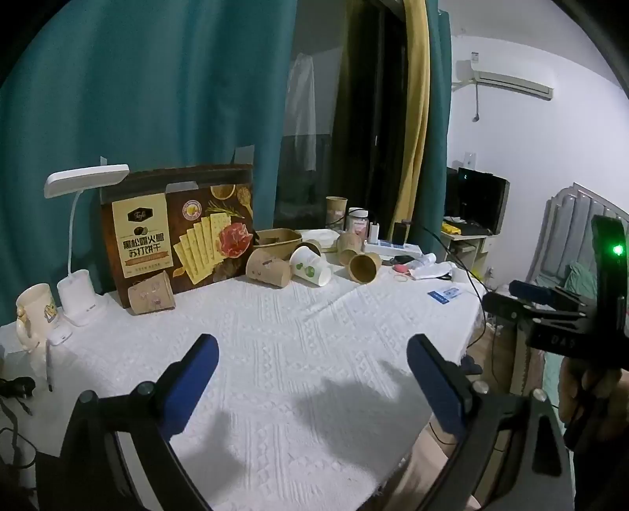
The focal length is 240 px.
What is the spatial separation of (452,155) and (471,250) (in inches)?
40.35

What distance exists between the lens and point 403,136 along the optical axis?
41.38 inches

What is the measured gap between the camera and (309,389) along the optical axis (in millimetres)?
290

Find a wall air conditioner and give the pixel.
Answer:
(507,81)

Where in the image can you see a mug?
[35,315]

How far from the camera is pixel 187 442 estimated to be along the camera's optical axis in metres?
0.188

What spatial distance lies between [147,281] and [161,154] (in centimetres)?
29.9

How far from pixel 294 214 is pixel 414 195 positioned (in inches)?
31.45

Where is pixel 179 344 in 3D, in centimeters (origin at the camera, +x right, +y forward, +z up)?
(-21.4, 33.4, -12.4)

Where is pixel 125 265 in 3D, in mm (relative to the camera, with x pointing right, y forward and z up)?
(-364, 368, 4)

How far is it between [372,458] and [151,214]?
20.31 inches

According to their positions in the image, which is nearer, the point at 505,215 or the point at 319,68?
the point at 319,68

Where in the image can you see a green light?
(618, 250)

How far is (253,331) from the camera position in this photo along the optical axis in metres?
0.389

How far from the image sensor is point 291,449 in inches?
8.09

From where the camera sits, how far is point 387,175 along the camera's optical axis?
3.986 feet

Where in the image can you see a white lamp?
[85,181]

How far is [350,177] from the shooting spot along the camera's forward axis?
1.345m

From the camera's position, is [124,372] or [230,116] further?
[230,116]

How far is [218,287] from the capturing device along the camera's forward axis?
0.507 metres

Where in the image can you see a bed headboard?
[578,232]

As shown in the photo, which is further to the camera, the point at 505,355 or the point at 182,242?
the point at 505,355
